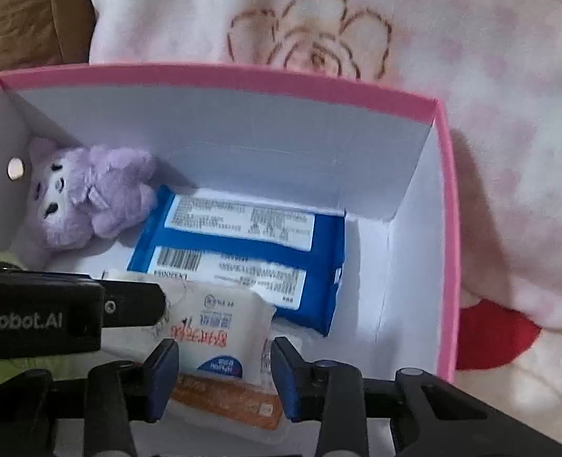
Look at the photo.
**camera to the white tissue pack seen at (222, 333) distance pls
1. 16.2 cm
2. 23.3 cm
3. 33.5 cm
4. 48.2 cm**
1

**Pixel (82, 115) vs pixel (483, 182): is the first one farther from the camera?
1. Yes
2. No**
1

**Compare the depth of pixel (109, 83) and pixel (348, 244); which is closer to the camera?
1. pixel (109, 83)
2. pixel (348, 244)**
1

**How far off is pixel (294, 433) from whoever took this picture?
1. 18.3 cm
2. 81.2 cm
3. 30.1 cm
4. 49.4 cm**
1

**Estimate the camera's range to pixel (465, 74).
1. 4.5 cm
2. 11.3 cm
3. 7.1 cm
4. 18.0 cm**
4

